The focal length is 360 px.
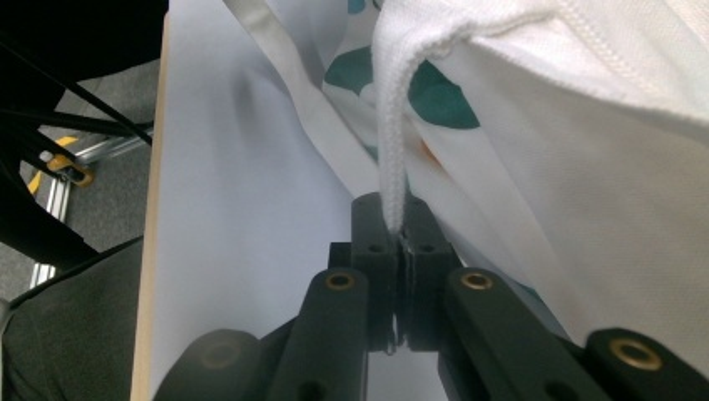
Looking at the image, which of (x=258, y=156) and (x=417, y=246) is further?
(x=258, y=156)

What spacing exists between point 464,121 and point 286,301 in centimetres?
12.6

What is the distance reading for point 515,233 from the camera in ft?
0.484

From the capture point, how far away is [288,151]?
235 mm

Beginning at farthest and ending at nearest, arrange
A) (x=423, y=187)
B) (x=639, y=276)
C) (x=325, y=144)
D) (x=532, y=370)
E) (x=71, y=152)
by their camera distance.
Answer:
1. (x=71, y=152)
2. (x=325, y=144)
3. (x=423, y=187)
4. (x=639, y=276)
5. (x=532, y=370)

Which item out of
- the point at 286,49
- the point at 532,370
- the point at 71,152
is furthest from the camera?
the point at 71,152

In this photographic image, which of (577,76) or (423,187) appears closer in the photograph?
(577,76)

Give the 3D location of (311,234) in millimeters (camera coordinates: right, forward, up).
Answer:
(-23, 201, -19)

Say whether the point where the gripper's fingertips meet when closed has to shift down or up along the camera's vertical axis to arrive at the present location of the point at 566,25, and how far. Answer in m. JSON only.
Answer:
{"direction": "up", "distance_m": 0.043}

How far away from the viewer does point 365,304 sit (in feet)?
0.211

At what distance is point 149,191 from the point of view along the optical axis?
0.260 m

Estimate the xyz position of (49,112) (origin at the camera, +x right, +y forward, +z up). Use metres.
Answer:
(-1.047, 1.240, 0.300)

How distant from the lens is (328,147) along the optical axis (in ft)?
0.718

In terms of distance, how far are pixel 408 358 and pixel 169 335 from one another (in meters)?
0.127

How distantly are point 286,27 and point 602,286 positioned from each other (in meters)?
0.284

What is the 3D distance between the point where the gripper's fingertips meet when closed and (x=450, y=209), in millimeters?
72

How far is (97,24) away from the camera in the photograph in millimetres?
1168

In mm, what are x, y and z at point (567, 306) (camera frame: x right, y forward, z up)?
(73, 124, -37)

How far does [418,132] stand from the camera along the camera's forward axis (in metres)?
0.186

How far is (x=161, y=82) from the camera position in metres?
0.314

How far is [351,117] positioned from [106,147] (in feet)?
4.788

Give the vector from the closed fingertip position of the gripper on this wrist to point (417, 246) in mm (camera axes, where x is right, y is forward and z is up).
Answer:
(5, -31, -4)

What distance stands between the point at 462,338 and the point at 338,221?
14.2 centimetres

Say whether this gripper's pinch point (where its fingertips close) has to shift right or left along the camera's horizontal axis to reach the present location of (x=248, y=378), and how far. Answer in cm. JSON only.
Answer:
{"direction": "left", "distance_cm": 2.4}

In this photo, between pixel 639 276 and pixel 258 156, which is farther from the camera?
pixel 258 156

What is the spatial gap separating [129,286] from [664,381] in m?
0.375

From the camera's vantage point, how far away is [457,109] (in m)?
0.176
